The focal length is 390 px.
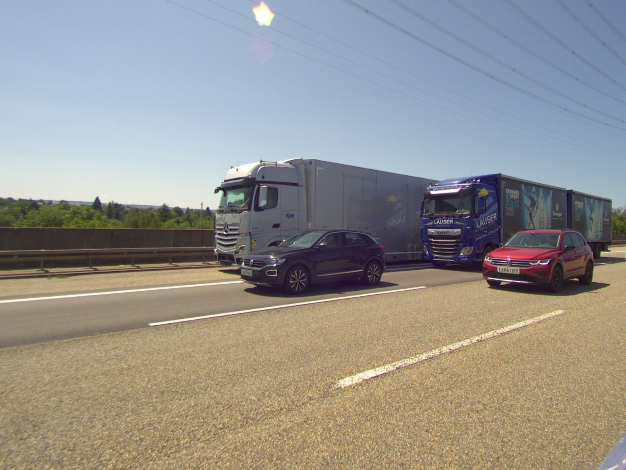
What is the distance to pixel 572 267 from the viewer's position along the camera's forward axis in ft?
34.8

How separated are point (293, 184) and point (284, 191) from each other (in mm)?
479

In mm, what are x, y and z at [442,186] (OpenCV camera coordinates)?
(5400, -1948, 16178)

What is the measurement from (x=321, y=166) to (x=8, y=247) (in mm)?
10601

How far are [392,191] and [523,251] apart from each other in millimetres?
7865

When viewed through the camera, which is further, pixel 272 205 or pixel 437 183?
pixel 437 183

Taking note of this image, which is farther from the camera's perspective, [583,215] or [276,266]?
[583,215]

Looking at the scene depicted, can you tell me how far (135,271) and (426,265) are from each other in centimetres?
1162

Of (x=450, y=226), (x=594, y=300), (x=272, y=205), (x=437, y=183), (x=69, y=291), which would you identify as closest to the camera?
(x=594, y=300)

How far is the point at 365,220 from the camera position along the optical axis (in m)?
16.3

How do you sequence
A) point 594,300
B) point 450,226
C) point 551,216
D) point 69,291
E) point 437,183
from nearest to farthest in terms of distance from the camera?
point 594,300 → point 69,291 → point 450,226 → point 437,183 → point 551,216

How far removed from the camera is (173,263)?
1530 centimetres

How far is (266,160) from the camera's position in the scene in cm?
1344

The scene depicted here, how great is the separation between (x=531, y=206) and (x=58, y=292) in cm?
1851

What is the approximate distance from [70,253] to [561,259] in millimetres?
14512

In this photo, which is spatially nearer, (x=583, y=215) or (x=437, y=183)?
(x=437, y=183)

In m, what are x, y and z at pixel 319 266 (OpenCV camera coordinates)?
(0.15, 0.73, 9.54)

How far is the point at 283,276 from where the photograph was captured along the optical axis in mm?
8989

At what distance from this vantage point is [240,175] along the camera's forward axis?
1395cm

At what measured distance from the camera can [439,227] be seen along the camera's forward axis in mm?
16010

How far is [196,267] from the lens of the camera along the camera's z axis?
15.1 m

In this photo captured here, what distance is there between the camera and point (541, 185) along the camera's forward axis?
61.4 feet

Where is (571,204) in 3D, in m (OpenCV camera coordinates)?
(14.62, -1.63, 21.71)
